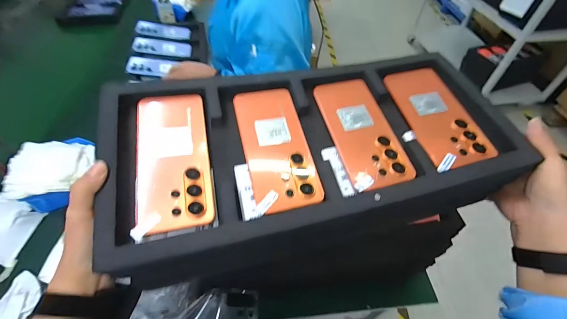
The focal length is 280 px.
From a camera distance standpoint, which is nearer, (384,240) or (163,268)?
(163,268)

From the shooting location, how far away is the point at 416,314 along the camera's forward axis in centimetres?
115.7

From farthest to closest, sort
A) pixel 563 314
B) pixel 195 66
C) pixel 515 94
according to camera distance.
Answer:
pixel 515 94 → pixel 195 66 → pixel 563 314

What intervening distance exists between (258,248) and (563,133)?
2.32m

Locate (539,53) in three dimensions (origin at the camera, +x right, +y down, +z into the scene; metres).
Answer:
(1.636, -0.678, 1.811)

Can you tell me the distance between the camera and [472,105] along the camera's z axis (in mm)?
374

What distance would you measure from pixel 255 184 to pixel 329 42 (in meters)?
2.49

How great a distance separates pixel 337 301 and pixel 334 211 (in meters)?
0.48

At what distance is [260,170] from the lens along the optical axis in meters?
0.33

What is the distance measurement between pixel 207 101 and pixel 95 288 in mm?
239

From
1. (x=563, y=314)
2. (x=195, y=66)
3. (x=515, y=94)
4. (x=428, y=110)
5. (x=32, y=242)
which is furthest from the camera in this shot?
(x=515, y=94)

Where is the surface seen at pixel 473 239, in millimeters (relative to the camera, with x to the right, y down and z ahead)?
(742, 313, 1107)

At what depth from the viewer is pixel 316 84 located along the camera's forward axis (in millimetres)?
407

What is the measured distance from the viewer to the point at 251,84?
0.38m

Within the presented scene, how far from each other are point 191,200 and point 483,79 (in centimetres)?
207.4

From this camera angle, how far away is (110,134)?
0.32 metres

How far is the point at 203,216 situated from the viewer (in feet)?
0.99

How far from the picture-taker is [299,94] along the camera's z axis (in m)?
0.39

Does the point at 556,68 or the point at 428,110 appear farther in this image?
the point at 556,68

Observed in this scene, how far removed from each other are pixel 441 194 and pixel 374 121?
0.914 ft

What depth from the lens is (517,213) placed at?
0.34 m

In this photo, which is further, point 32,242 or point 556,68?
point 556,68

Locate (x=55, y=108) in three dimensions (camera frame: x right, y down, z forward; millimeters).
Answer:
(-647, -144, 806)
